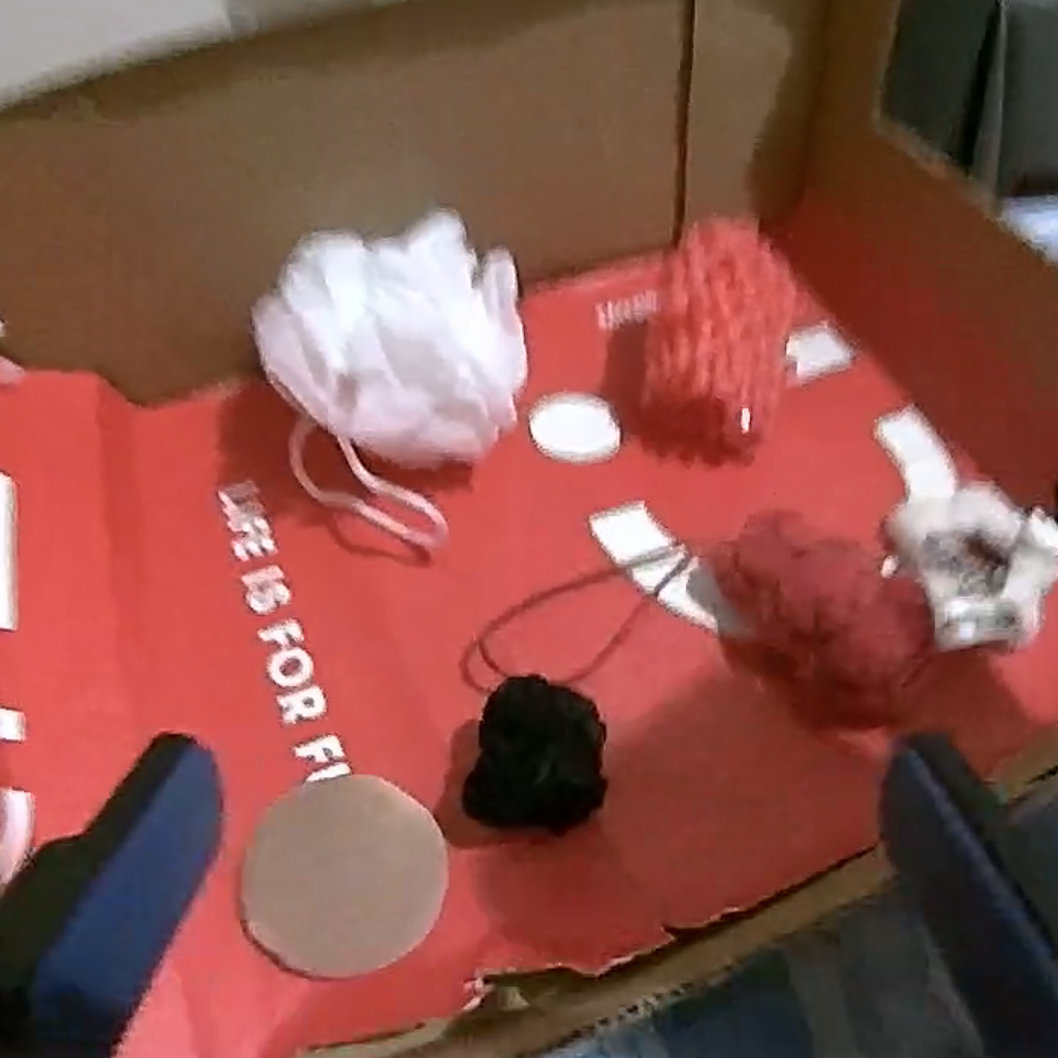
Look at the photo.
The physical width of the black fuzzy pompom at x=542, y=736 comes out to 3.1 cm.
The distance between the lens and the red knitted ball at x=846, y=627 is 24.1 cm.
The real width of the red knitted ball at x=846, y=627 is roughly 4.0 cm.
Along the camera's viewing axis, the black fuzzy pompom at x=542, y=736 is 21.5 cm out.
